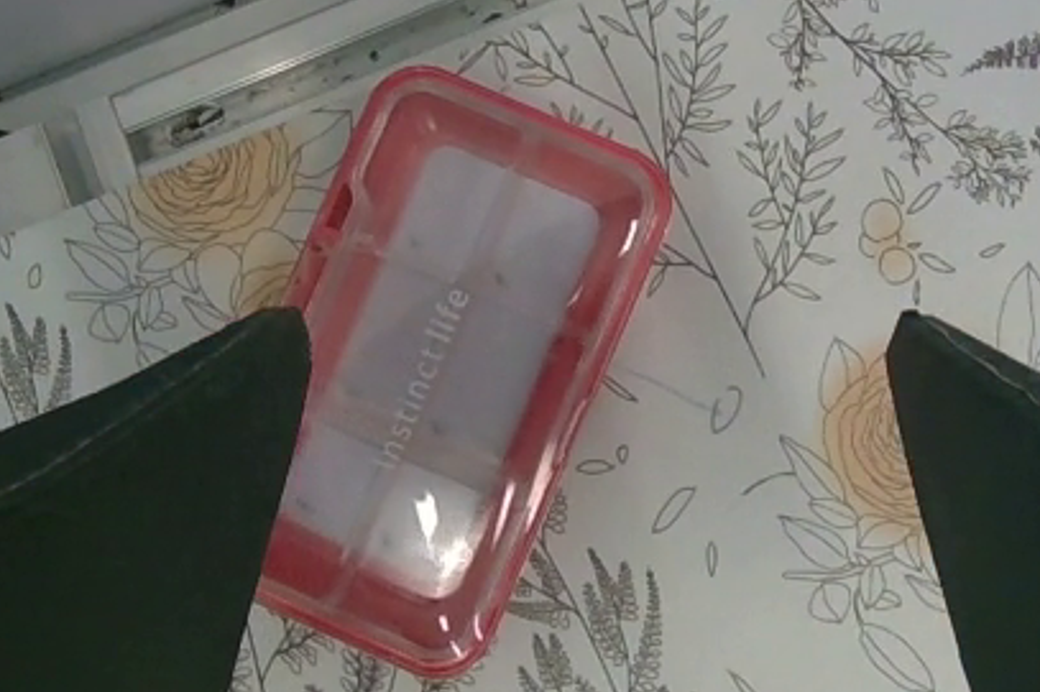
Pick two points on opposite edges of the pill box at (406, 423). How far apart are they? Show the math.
Actual size ≈ 11.5 cm
Edges: (319, 629), (537, 114)
Size in pixels = √((537 - 319)² + (629 - 114)²) = 559 px
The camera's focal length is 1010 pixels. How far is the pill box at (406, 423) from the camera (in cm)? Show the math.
Distance = focal length · actual size / size in pixels = 1010 · 11.5 / 559 = 20.8 cm
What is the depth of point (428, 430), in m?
0.22
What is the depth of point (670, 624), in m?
0.22
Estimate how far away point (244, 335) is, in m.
0.13
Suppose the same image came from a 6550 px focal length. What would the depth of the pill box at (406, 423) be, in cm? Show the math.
Distance = focal length · actual size / size in pixels = 6550 · 11.5 / 559 = 134.7 cm
